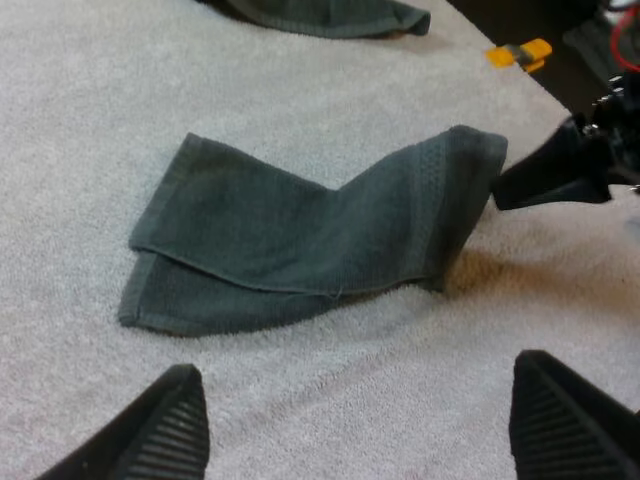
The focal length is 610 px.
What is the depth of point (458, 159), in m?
0.43
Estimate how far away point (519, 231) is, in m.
0.56
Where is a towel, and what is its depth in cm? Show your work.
Pixel: (247, 245)
Edges: (131, 236), (473, 226)
Size in the image = √((473 - 131)² + (236 - 226)²) = 342 px
Actual size ≈ 25.5 cm
Depth = focal length · actual size / size in the image = 610 · 25.5 / 342 = 45.5 cm
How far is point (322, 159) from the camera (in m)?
0.54
